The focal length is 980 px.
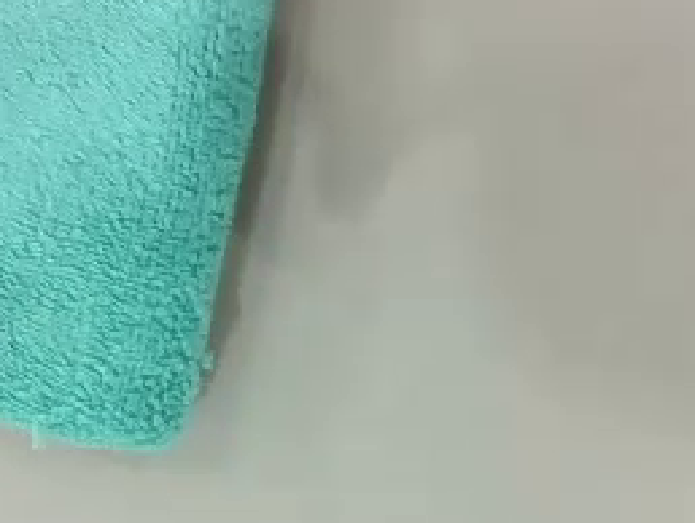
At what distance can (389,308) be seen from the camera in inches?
9.15

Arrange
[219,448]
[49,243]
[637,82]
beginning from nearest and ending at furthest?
1. [637,82]
2. [49,243]
3. [219,448]

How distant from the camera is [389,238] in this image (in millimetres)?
228

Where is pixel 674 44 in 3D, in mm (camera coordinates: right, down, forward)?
(71, -49, 203)

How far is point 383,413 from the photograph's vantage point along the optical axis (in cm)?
24.0

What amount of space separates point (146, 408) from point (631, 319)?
4.63 inches

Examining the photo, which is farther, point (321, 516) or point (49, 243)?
point (321, 516)

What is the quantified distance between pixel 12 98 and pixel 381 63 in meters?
0.088

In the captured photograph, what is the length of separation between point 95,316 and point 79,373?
0.050 ft

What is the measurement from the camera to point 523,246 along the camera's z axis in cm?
22.2

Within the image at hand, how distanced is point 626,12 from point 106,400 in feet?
0.497

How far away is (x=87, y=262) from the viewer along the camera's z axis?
0.226 metres

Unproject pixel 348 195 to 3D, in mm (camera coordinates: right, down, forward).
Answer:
(0, -15, 226)

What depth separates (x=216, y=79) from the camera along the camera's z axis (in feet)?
0.693

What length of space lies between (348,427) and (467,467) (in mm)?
32

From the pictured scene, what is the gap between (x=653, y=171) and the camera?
0.211m

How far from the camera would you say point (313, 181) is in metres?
0.227

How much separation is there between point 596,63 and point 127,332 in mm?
125

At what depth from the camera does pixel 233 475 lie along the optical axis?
0.832 feet

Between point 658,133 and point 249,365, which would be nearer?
point 658,133

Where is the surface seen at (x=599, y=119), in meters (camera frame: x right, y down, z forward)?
(0.056, -0.032, 0.211)

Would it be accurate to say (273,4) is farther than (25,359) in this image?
No

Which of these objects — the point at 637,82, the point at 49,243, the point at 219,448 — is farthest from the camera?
the point at 219,448
